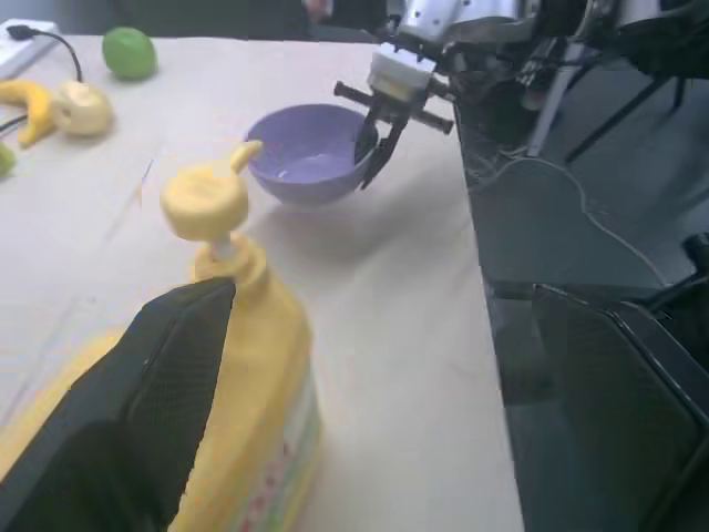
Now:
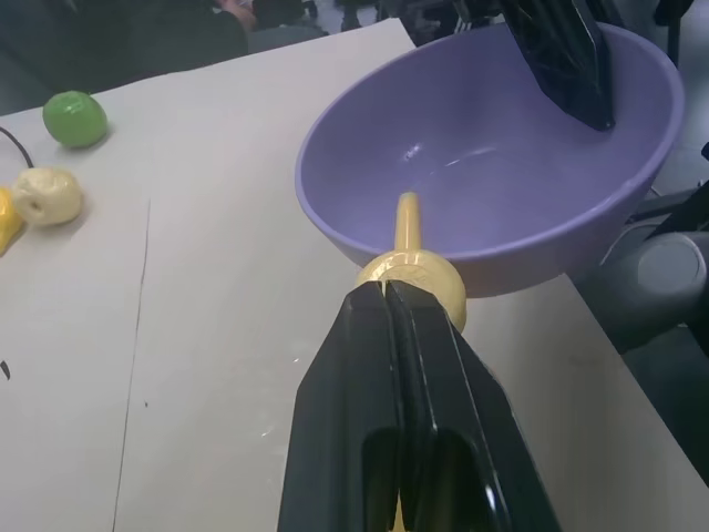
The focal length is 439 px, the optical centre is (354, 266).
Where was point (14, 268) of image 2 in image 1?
[34, 160]
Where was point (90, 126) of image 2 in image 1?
[139, 63]
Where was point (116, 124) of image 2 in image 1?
[165, 68]
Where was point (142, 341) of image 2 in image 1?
[111, 246]
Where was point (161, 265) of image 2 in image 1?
[151, 191]
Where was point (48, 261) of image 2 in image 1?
[62, 162]
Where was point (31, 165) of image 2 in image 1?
[79, 80]
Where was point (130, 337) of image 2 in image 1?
[102, 240]
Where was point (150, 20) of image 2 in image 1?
out of view
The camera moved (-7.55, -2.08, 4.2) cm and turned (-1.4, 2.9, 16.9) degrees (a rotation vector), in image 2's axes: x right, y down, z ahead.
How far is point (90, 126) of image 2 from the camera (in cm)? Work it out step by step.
Same point in image 1: (139, 63)
Lens distortion: small
Corrected for the turn = (139, 63) rotated by (1.4, -2.9, -16.9) degrees = (55, 122)
Parallax in x = 55 - 90 = -35 px
Pixels from centre = 55 - 354 = -299 px
Depth = (focal length * move right - pixels from centre * move ahead) / parallax = (439 * (-7.55) - (-299) * 4.2) / (-35) = (-3314.45 - (-1255.8)) / (-35) = -2058.65 / (-35) = 58.8 cm
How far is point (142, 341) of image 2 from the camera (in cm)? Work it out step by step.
Same point in image 1: (111, 246)
Lens distortion: small
Corrected for the turn = (111, 246) rotated by (1.4, -2.9, -16.9) degrees = (85, 312)
Parallax in x = 85 - 142 = -57 px
Pixels from centre = 85 - 354 = -269 px
Depth = (focal length * move right - pixels from centre * move ahead) / parallax = (439 * (-7.55) - (-269) * 4.2) / (-57) = (-3314.45 - (-1129.8)) / (-57) = -2184.65 / (-57) = 38.3 cm
